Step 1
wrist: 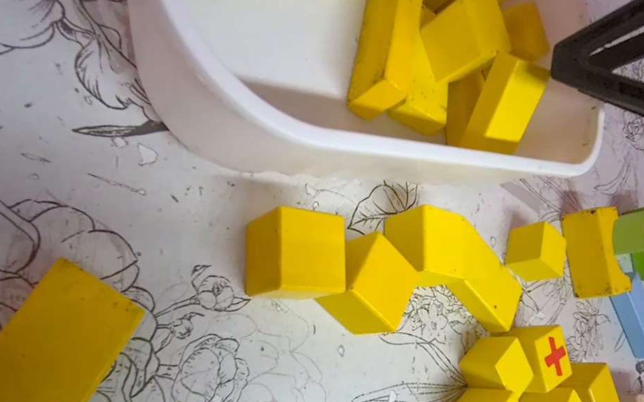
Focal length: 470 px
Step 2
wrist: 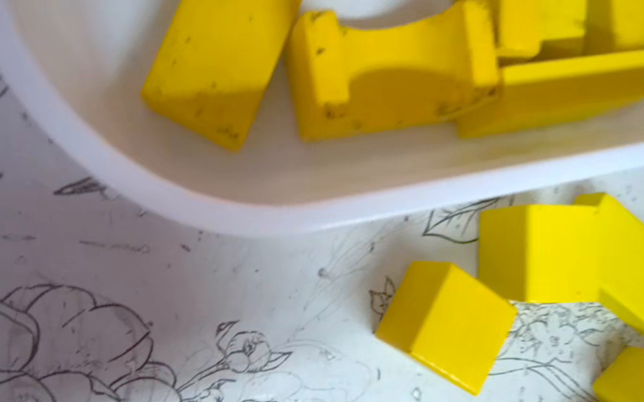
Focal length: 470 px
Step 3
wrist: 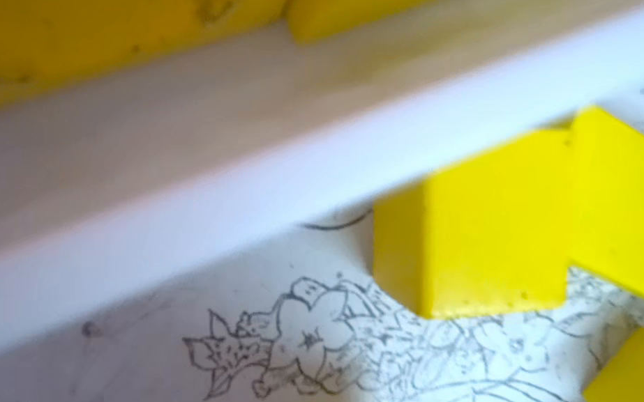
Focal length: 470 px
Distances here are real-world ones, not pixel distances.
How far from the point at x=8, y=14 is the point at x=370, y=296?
The distance from the point at x=370, y=296 to the point at x=8, y=14 is 8.0 centimeters.
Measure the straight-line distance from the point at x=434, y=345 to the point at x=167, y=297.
Straight-line distance, the point at x=434, y=345 to the point at x=167, y=297: 6.3 centimeters.
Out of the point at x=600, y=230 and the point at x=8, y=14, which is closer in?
Looking at the point at x=600, y=230 and the point at x=8, y=14, the camera sits closer to the point at x=8, y=14.
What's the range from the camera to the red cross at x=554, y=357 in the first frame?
The camera sees the red cross at x=554, y=357 in the first frame at a depth of 24.7 centimeters.
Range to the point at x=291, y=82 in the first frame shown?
The distance between the lens and the point at x=291, y=82 in the first frame shown is 22.6 centimeters.
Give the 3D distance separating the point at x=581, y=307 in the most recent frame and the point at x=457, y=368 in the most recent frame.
Straight-line distance, the point at x=581, y=307 in the most recent frame to the point at x=457, y=368 in the most recent frame: 3.8 centimeters.
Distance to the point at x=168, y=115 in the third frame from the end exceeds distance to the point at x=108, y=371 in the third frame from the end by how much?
The offset in depth of the point at x=168, y=115 in the third frame from the end relative to the point at x=108, y=371 in the third frame from the end is 3.2 centimeters.
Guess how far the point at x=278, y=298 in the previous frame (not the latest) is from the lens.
The depth at the point at x=278, y=298 in the previous frame (not the latest) is 15.5 centimeters.
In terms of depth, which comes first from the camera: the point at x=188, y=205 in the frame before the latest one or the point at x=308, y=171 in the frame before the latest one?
Comparing the point at x=188, y=205 in the frame before the latest one with the point at x=308, y=171 in the frame before the latest one, the nearer to the camera is the point at x=188, y=205 in the frame before the latest one.
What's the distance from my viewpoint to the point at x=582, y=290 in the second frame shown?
By my estimate, the point at x=582, y=290 in the second frame shown is 14.9 centimeters from the camera.
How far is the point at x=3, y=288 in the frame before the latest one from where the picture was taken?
Measured from the camera, the point at x=3, y=288 in the frame before the latest one is 13.7 centimeters away.
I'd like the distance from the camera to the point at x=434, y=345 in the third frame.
In camera coordinates, the point at x=434, y=345 in the third frame has a depth of 11.1 centimeters.
